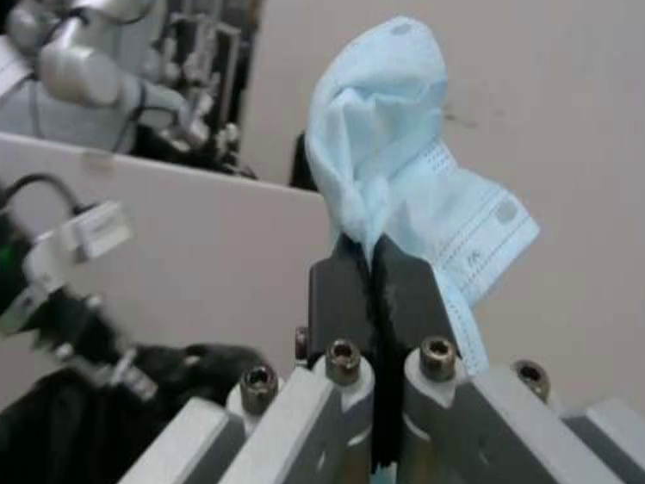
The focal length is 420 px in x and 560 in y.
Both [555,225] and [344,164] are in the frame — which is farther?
[555,225]

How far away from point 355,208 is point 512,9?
117.4 centimetres

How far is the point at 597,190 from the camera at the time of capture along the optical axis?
91.4 cm

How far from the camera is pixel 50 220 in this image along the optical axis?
684 mm

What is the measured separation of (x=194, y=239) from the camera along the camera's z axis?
864 millimetres

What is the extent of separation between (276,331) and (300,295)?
0.090 m

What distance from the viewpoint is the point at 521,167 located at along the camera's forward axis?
1055mm

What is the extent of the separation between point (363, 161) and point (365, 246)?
0.88 inches

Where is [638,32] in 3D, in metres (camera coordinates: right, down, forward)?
(0.664, -0.330, 0.873)

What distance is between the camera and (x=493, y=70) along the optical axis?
3.714ft

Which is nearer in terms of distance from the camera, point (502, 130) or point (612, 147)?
point (612, 147)

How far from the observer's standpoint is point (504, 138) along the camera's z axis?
1.095 metres

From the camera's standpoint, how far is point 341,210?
137 mm

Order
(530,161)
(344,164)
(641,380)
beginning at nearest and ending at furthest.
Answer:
1. (344,164)
2. (641,380)
3. (530,161)

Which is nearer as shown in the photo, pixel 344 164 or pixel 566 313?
pixel 344 164

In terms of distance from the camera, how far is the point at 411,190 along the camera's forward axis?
14.4 centimetres

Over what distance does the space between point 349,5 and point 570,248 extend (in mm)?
1091

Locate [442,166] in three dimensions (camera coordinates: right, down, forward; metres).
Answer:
(0.043, -0.020, 0.148)

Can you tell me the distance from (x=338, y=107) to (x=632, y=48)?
1.028 metres

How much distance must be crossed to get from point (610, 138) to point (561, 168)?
0.105 metres

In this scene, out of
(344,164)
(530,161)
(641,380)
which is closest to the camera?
(344,164)

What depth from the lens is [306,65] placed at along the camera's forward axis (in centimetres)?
182.7

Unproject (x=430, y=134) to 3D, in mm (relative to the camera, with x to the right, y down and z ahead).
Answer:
(38, -28, 148)
